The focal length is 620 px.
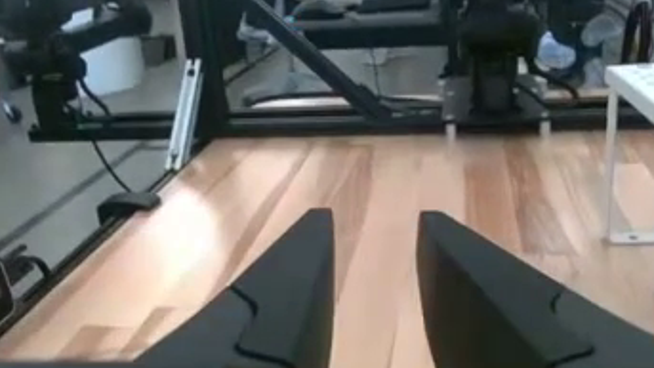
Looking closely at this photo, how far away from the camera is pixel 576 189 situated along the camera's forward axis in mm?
581

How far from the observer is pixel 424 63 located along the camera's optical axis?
1.316m

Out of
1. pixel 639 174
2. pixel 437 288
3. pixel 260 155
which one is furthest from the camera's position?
pixel 260 155

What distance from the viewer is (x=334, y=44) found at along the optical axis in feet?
4.303

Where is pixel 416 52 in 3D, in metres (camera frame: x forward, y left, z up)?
(1.313, -0.191, 0.282)

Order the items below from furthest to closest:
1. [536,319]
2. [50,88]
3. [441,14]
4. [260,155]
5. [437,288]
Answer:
[441,14], [50,88], [260,155], [437,288], [536,319]

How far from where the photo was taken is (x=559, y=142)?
0.693 m

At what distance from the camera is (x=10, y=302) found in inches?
17.54

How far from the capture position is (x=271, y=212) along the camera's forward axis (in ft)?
1.950

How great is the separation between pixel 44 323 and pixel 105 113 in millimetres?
496

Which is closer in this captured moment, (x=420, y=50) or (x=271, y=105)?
(x=271, y=105)

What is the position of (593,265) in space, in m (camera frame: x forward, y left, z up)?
(0.461, -0.194, -0.059)

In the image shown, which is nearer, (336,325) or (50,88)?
(336,325)

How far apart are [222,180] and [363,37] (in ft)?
2.338

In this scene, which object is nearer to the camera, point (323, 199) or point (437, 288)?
point (437, 288)

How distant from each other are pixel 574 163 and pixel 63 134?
670 mm

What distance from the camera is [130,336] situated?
0.429 m

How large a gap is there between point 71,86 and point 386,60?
690mm

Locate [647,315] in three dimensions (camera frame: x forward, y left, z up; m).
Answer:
(0.403, -0.203, -0.083)

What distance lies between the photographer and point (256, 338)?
6.4 cm

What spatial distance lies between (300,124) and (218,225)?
10.22 inches

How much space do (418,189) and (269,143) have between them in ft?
0.771

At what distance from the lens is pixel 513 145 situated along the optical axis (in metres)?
0.699
